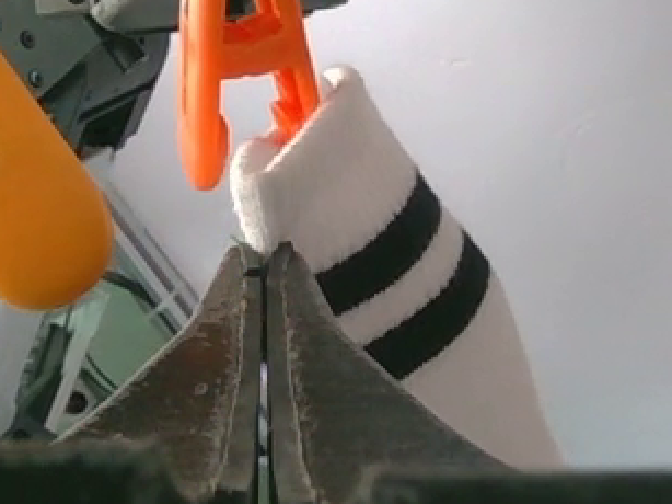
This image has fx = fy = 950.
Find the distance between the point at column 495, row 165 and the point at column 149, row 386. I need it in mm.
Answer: 543 millimeters.
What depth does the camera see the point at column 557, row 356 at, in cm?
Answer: 66.7 centimeters.
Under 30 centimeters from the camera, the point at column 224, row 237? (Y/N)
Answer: N.
